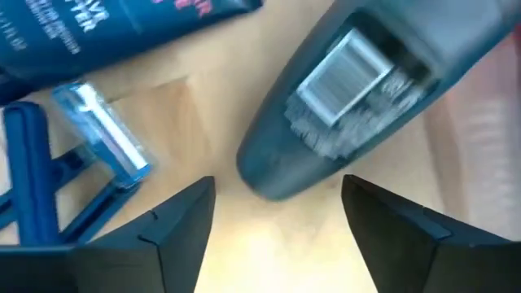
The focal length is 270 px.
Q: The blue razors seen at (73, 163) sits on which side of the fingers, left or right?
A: From what I can see, left.
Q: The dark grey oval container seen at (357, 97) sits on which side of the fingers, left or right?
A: From what I can see, right.
